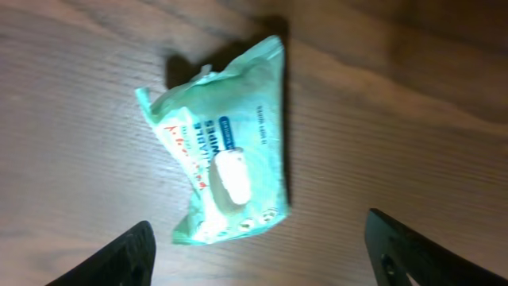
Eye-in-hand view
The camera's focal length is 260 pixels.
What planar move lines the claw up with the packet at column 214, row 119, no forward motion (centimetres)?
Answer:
left 1.8 cm and up 3.0 cm
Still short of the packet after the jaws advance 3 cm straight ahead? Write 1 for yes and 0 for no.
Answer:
1
